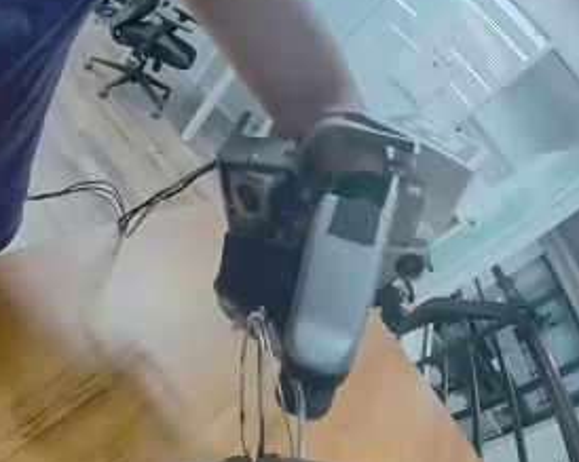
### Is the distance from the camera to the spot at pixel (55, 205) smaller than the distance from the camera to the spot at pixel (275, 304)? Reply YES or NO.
NO

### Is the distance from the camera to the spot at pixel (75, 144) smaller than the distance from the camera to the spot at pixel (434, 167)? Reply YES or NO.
NO

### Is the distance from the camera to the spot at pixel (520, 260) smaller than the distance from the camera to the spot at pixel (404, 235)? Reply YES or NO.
NO

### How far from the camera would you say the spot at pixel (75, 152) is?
The camera is 143.2 centimetres from the spot at pixel (75, 152).

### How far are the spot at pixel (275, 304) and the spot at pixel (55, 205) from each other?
Approximately 140.3 centimetres.

